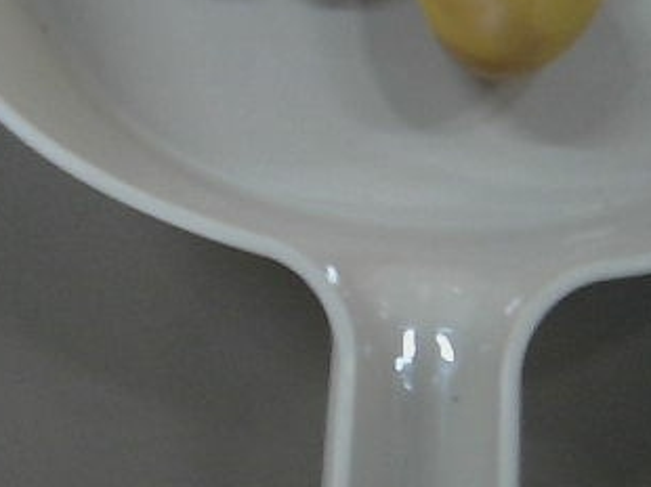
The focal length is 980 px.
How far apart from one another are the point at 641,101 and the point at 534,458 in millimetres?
83

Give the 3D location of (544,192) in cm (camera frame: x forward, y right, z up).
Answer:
(21.9, 4.8, 1.1)

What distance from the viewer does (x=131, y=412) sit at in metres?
0.223

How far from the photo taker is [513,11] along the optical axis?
0.643 feet

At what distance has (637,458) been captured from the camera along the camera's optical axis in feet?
0.722

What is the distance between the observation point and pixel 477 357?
176mm

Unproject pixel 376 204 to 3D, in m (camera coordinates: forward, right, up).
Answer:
(0.218, 0.011, 0.009)

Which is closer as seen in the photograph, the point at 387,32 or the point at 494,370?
the point at 494,370

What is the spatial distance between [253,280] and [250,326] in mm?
11

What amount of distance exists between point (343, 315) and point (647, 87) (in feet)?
0.308

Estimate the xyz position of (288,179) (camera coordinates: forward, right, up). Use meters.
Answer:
(0.220, -0.008, 0.014)

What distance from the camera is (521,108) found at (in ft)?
0.725

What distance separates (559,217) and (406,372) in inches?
2.49

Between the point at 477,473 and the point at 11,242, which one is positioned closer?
the point at 477,473

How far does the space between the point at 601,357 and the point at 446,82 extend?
0.071 m

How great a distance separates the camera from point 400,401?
172mm

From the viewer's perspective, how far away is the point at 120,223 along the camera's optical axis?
22.5 centimetres

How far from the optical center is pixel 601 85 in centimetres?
22.1

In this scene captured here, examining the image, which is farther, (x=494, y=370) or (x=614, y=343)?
(x=614, y=343)

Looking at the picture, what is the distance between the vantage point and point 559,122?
8.69 inches

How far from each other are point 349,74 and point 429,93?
1.8 centimetres
